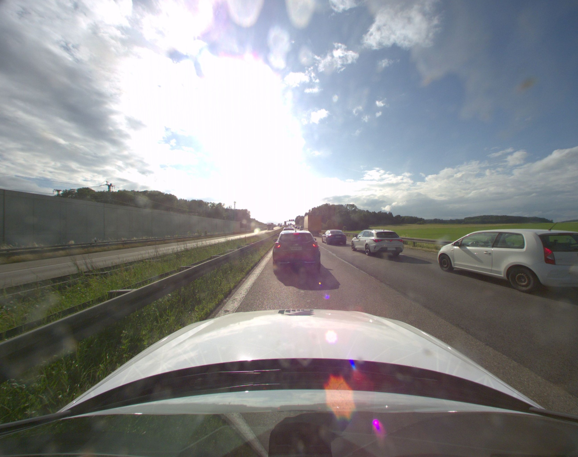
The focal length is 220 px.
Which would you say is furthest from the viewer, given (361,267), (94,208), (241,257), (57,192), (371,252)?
(57,192)

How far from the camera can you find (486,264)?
5.95 meters

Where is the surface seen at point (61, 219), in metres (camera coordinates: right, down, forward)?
(-25.25, -0.81, 23.60)

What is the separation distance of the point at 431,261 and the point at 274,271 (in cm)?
718

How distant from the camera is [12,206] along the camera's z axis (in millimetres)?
19438

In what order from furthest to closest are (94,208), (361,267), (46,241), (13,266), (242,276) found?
(94,208) → (46,241) → (13,266) → (361,267) → (242,276)

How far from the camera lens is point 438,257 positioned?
7735 millimetres

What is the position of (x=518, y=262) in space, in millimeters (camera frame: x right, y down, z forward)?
(5330, 835, 5120)

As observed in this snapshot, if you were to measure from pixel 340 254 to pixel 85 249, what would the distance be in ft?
74.1

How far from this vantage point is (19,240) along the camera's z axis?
19.8 meters

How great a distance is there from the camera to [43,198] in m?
21.9

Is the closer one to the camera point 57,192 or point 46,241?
point 46,241

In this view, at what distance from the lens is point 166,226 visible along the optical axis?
43.5 metres

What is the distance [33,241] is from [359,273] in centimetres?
3061

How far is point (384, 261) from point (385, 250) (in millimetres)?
1429

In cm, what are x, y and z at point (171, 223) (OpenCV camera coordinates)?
(-2559, -75, 4555)

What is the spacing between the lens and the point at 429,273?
23.0ft

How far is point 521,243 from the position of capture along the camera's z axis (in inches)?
199

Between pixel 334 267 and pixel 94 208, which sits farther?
pixel 94 208

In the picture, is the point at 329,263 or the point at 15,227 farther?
the point at 15,227

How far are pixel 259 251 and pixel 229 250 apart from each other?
4.24 metres

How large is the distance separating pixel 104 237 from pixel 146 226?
874 centimetres

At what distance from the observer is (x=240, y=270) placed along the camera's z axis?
25.0 ft
